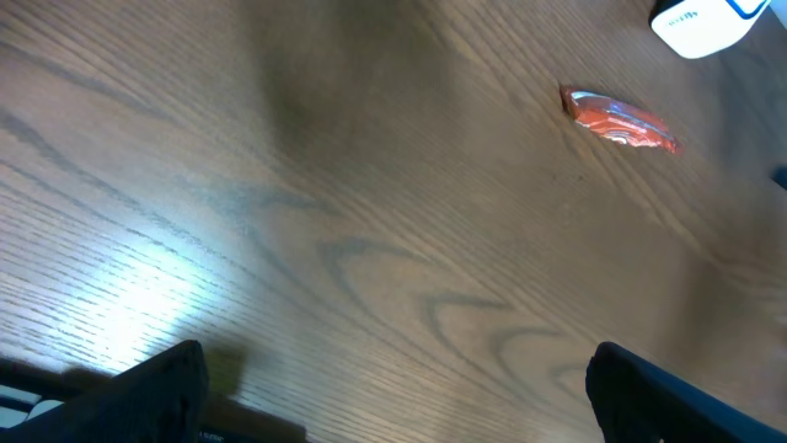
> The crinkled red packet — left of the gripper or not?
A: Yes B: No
B
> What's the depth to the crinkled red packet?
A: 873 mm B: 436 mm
B
